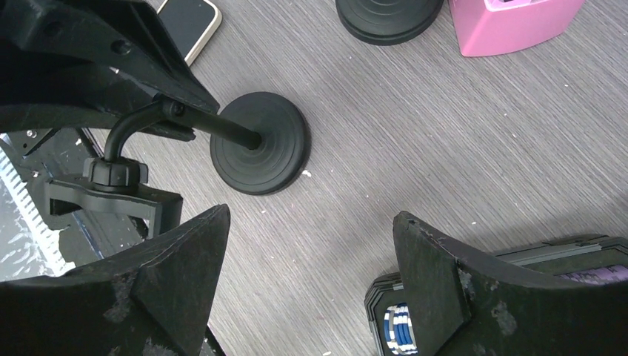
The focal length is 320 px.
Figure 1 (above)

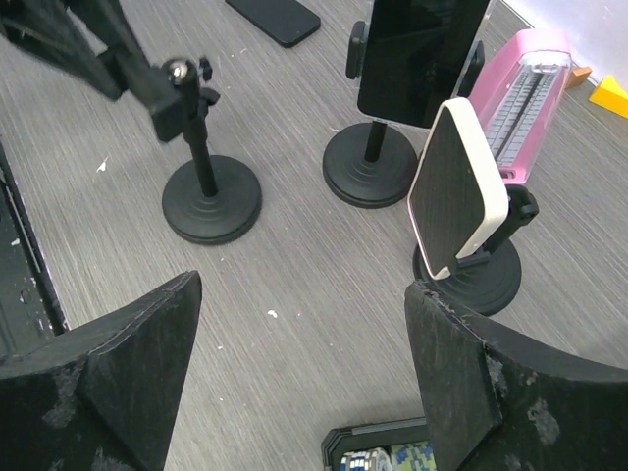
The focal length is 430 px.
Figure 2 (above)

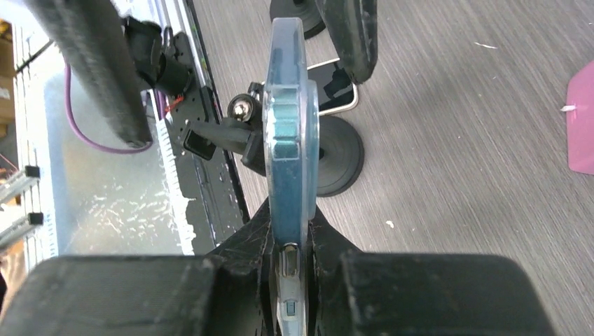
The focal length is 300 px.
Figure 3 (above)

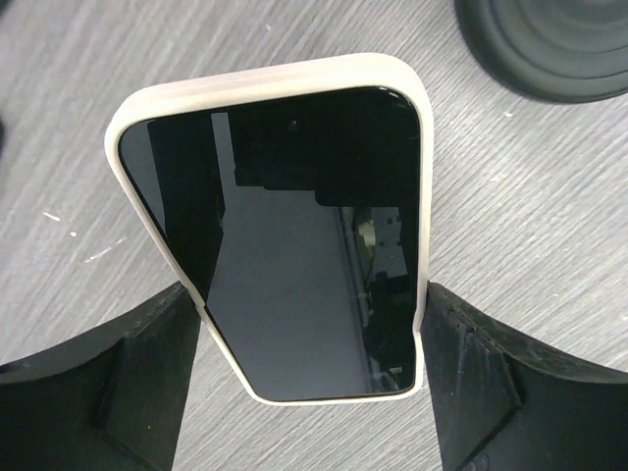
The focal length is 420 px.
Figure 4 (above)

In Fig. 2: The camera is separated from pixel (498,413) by 3.0 in.
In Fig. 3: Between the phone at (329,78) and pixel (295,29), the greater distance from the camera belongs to the phone at (329,78).
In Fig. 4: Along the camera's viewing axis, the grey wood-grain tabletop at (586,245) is 8.8 in out.
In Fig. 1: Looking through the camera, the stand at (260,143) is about 13.4 in away.
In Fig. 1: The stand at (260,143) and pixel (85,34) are 8.1 in apart.
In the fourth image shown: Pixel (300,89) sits 3.3 in from the camera.
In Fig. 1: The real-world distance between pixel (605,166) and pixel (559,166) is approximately 1.4 in.
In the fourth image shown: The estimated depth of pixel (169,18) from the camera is 8.8 in.
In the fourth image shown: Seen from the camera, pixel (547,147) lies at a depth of 8.3 in.
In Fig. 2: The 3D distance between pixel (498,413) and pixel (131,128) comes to 22.0 in.
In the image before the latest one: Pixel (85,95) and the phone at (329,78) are 23.0 in apart.
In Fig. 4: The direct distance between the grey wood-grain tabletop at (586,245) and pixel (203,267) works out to 8.0 in.
